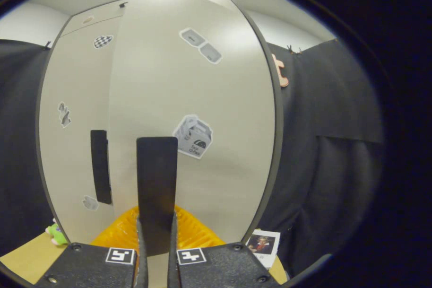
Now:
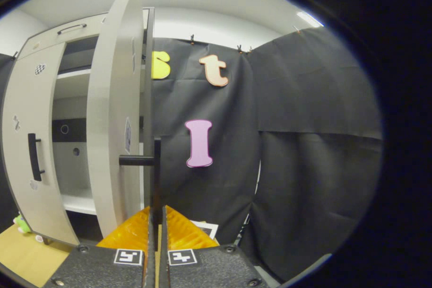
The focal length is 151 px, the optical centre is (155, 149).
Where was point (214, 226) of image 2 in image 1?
[277, 234]
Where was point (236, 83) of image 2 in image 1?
[294, 84]
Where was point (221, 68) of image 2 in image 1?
[280, 68]
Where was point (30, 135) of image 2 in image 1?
[95, 134]
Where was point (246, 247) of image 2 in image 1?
[282, 253]
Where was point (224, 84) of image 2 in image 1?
[285, 85]
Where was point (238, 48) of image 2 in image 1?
[289, 48]
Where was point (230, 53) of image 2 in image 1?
[284, 53]
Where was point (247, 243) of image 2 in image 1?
[285, 249]
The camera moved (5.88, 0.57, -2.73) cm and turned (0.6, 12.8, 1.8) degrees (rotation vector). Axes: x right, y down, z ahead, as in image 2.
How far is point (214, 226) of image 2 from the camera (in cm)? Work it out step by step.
Same point in image 1: (277, 234)
Lens distortion: too large to triangulate
Estimated depth ≈ 18.9 cm
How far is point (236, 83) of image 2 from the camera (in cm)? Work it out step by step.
Same point in image 1: (294, 84)
Lens distortion: too large to triangulate
Estimated depth ≈ 26.2 cm
